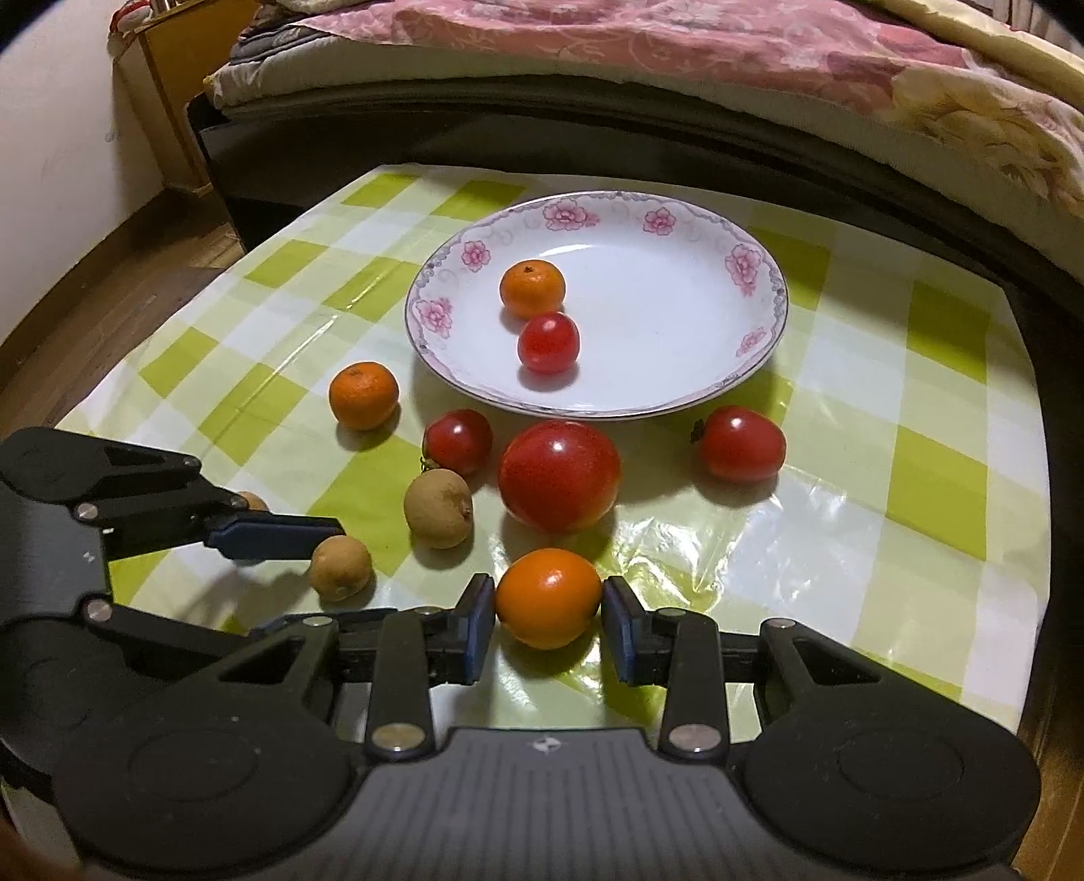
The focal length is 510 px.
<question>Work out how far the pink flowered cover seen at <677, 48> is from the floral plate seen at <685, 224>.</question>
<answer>0.111m</answer>
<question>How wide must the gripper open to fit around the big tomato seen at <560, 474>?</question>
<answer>0.042m</answer>
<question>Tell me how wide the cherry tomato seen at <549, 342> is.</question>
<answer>0.027m</answer>
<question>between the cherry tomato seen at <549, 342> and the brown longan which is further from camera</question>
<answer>The cherry tomato</answer>
